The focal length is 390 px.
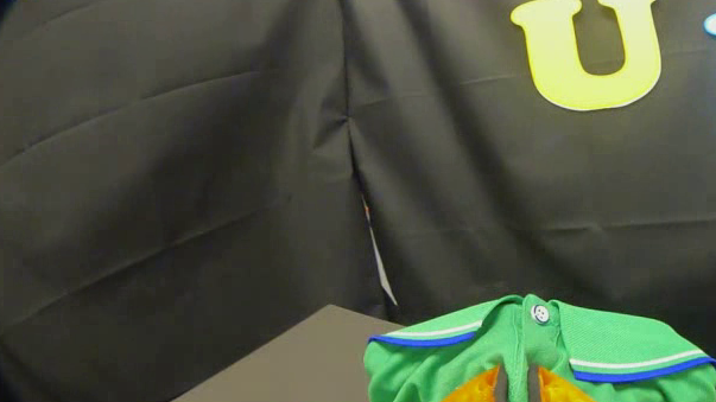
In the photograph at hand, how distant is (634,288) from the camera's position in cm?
66.2

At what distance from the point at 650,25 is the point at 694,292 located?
0.674 meters

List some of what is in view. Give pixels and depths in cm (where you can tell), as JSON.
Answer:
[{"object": "green polo shirt", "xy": [540, 340]}, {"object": "flat grey board", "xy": [279, 391], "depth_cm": 37.0}]

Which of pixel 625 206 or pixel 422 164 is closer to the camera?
pixel 625 206

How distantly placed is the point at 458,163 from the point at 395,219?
0.239 metres

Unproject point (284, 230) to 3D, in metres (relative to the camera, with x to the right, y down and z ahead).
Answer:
(-0.185, 0.078, 0.947)

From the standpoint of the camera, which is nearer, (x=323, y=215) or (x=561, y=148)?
(x=561, y=148)

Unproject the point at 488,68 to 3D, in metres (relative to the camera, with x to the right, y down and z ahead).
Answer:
(0.274, -0.355, 0.812)

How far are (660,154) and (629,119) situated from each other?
0.108 meters

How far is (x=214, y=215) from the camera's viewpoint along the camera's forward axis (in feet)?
2.853

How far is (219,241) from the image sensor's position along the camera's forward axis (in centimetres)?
87.2

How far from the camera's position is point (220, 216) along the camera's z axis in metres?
0.876

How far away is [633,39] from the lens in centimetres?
58.2

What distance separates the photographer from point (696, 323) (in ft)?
1.823

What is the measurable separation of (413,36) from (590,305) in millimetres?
882

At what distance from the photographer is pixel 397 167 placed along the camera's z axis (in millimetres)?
988

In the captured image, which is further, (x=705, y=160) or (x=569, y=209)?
(x=569, y=209)

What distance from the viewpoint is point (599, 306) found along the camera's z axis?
2.402ft
